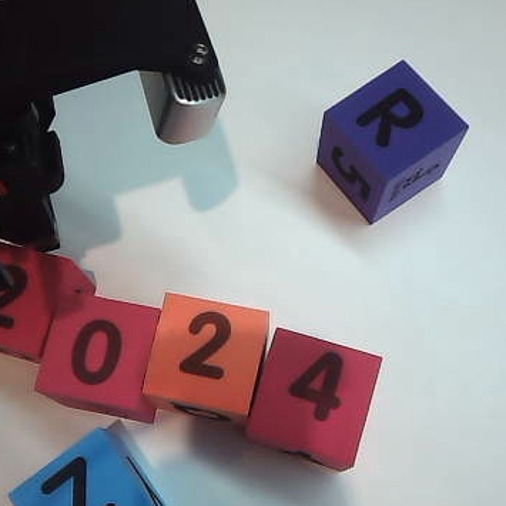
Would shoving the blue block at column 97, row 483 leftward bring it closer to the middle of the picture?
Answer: no
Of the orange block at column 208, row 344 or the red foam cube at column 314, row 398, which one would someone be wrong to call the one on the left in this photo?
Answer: the red foam cube
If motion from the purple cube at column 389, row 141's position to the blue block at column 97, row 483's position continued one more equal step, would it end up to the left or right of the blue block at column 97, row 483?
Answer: left
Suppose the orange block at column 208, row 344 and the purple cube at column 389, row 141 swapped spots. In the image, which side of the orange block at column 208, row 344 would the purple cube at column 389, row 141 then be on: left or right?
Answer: left
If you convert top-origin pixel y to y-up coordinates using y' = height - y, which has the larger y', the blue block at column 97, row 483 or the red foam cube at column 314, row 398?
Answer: the red foam cube
